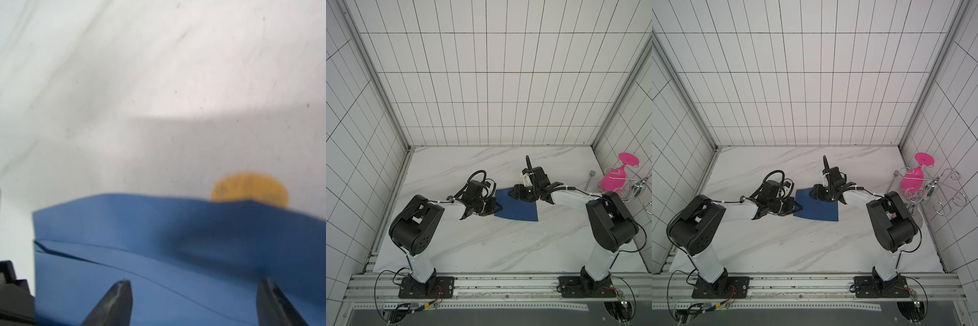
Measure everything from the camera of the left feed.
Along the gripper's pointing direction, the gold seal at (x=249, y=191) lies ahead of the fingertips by 2 inches.
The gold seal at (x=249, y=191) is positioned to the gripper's right.
